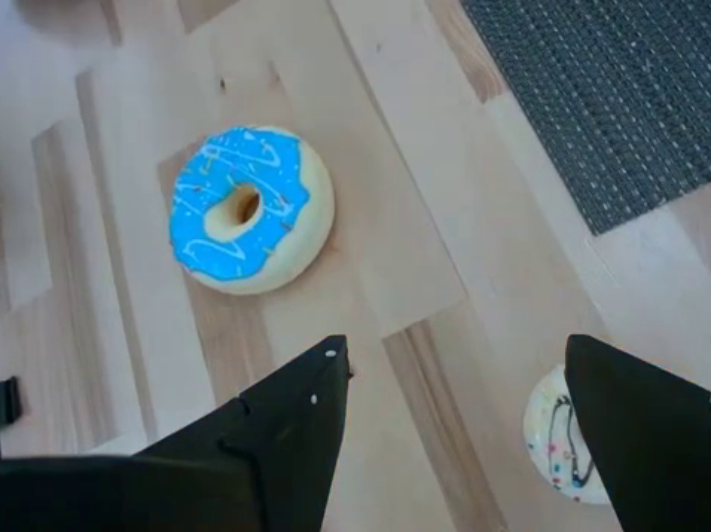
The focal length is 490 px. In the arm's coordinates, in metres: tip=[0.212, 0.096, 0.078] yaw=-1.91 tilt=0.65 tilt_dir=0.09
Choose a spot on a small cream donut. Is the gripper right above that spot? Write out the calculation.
Small cream donut: at (557, 440)
Going straight down, the gripper lands at: (506, 365)
Error right in the picture: about 0.018 m
Error up in the picture: about -0.028 m
Picture right, in the arm's axes = (cos(yaw), sin(yaw)) = (cos(-1.91), sin(-1.91)) = (-0.333, -0.943)
Picture up, in the arm's axes = (-sin(yaw), cos(yaw)) = (0.943, -0.333)
Move = error right * picture right + error up * picture up = 0.018 * (-0.333, -0.943) + (-0.028) * (0.943, -0.333) = (-0.032, -0.008) m
Target = tip + move = (0.212, 0.096) + (-0.032, -0.008) = (0.180, 0.088) m
Distance to move = sqrt((-0.032)^2 + (-0.008)^2) = 0.033 m
Lined up (within 0.02 m)? 0.033 >= 0.02, so no
